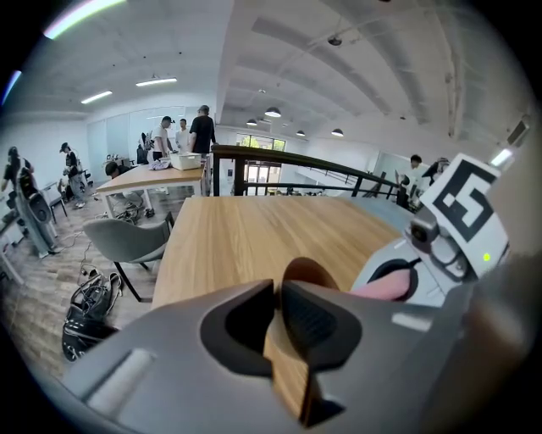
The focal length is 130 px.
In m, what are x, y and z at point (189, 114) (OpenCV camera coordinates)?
(-2.936, -3.525, 3.203)

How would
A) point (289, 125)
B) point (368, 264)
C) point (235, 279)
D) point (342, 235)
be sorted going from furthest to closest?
1. point (289, 125)
2. point (342, 235)
3. point (235, 279)
4. point (368, 264)

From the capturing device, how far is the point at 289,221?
21.37 inches

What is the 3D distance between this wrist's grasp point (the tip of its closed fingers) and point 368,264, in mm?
109

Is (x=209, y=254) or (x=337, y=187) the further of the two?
(x=337, y=187)

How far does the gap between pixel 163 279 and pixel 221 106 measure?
15.841 ft

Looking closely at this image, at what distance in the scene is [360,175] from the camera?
1314 mm

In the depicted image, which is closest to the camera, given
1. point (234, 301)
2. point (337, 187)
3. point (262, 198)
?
point (234, 301)

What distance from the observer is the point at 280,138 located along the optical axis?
6216 millimetres

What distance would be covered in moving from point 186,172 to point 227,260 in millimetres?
1137

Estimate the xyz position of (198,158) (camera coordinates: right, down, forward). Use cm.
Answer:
(-79.2, -59.9, 115.3)

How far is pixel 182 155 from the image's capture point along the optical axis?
3.314 feet

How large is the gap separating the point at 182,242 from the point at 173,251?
40mm

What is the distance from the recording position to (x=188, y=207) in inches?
20.20

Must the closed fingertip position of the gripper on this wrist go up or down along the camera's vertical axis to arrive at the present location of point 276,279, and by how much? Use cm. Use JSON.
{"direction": "down", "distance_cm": 9.8}

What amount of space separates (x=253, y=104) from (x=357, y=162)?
18.309ft

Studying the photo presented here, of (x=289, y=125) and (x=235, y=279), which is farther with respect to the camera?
(x=289, y=125)

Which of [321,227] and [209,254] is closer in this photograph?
[209,254]

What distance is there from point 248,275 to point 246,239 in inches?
5.28

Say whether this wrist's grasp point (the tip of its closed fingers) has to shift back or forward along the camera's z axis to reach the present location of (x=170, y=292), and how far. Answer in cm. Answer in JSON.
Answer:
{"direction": "forward", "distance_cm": 9.4}

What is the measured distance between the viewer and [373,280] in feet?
0.38

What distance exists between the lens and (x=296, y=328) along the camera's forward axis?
0.258 feet

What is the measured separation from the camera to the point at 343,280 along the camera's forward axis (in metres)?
0.30

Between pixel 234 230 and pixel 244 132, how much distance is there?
687.7 cm

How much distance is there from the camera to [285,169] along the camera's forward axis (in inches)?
244.05

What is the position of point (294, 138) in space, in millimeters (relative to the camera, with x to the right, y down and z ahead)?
(1093, -4333, 6442)

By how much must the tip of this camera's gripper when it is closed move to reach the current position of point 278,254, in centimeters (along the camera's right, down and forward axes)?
(0.2, 5.8, 25.3)
